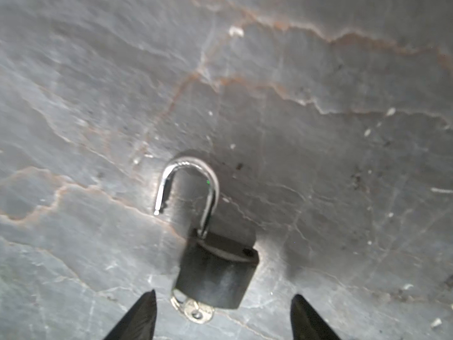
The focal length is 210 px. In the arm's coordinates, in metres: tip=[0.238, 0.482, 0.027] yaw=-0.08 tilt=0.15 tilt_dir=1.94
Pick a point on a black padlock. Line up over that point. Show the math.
Black padlock: at (216, 271)
Where the gripper would land: (221, 303)
Offset right in the image ≈ -0.002 m
Offset up in the image ≈ 0.016 m
Image right, in the arm's axes = (cos(yaw), sin(yaw)) = (cos(-0.08), sin(-0.08)) = (0.997, -0.080)
Image up, in the arm's axes = (-sin(yaw), cos(yaw)) = (0.080, 0.997)
Move = offset right × image right + offset up × image up = -0.002 × (0.997, -0.080) + 0.016 × (0.080, 0.997) = (-0.001, 0.016) m
Goal = tip + move = (0.238, 0.482) + (-0.001, 0.016) = (0.237, 0.498) m
Length of the move = √((-0.001)² + 0.016²) = 0.016 m
Lined up before moving (within 0.02 m)? 0.016 < 0.02, so yes
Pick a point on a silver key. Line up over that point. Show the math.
Silver key: at (195, 312)
Where the gripper would land: (221, 303)
Offset right in the image ≈ -0.015 m
Offset up in the image ≈ -0.022 m
Image right, in the arm's axes = (cos(yaw), sin(yaw)) = (cos(-0.08), sin(-0.08)) = (0.997, -0.080)
Image up, in the arm's axes = (-sin(yaw), cos(yaw)) = (0.080, 0.997)
Move = offset right × image right + offset up × image up = -0.015 × (0.997, -0.080) + (-0.022) × (0.080, 0.997) = (-0.017, -0.021) m
Goal = tip + move = (0.238, 0.482) + (-0.017, -0.021) = (0.221, 0.461) m
Length of the move = √((-0.017)² + (-0.021)²) = 0.027 m
Lined up before moving (within 0.02 m)? 0.027 ≥ 0.02, so no
